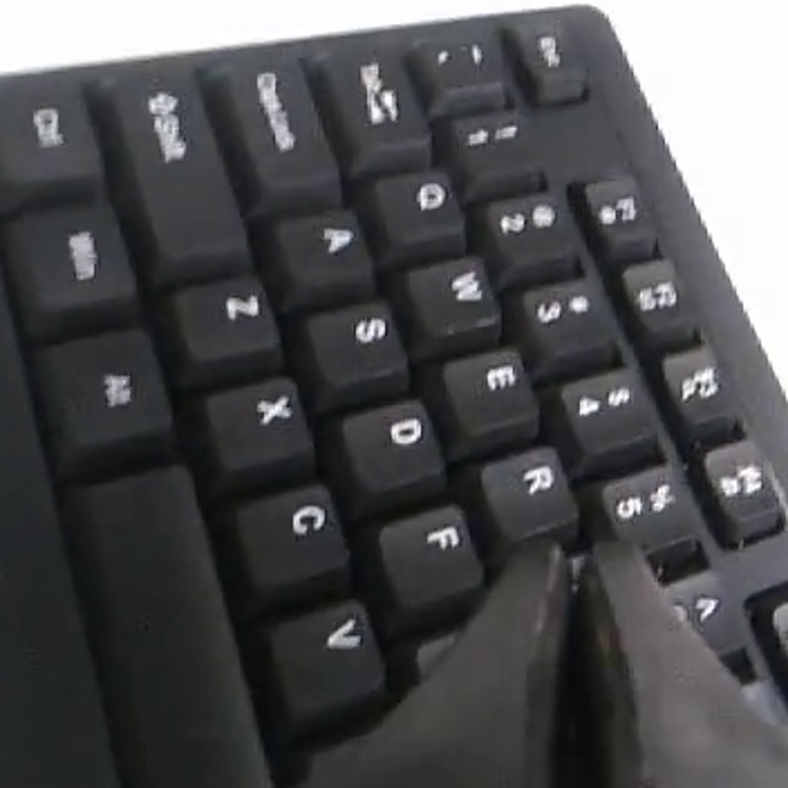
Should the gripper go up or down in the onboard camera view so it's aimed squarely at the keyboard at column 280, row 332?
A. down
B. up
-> B.
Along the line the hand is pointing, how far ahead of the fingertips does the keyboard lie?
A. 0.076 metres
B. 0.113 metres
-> A.
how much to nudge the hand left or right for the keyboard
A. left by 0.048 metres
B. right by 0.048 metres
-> A.
